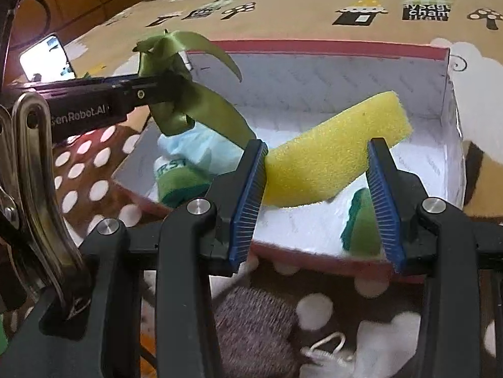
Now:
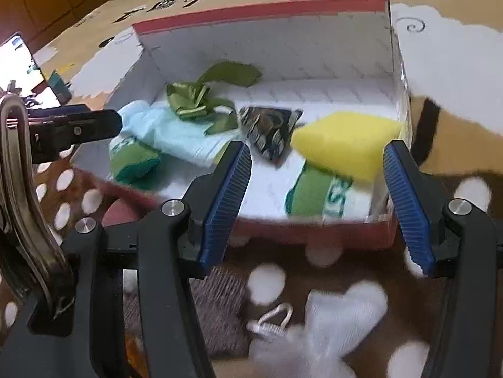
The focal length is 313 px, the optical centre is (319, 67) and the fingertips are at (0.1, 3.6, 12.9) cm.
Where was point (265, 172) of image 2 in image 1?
[316, 205]
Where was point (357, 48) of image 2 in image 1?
[412, 90]
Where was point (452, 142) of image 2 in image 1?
[493, 186]
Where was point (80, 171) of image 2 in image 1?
[119, 186]
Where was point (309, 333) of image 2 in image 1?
[359, 358]
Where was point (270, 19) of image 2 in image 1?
[331, 55]
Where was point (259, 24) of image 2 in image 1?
[320, 59]
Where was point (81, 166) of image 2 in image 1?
[122, 182]
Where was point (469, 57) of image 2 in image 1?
out of view
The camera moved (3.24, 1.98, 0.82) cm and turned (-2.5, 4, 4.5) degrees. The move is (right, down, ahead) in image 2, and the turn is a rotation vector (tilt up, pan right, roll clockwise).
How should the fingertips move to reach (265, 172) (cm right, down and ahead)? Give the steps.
Match in image 1: (316, 205)
Lens distortion: too large to triangulate
Depth ≈ 23.3 cm
Right of the camera ≈ -4.2 cm
Down from the camera ≈ 8.2 cm
Offset = (right, down, depth) − fingertips = (-4.2, 8.2, 23.3) − (0.1, 3.6, 12.9) = (-4.3, 4.6, 10.4) cm
Between the fingers? no
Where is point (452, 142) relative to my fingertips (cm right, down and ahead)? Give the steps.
Match in image 1: (493, 186)
Lens distortion: too large to triangulate
Depth ≈ 22.1 cm
Right of the camera ≈ 10.3 cm
Down from the camera ≈ 5.8 cm
Offset = (right, down, depth) − fingertips = (10.3, 5.8, 22.1) − (0.1, 3.6, 12.9) = (10.2, 2.2, 9.2) cm
Between the fingers? no
